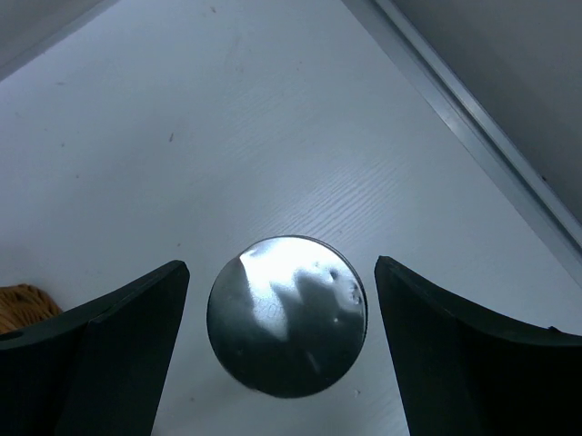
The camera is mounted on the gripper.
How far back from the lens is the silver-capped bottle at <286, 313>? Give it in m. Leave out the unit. 0.12
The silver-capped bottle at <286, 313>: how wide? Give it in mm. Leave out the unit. 57
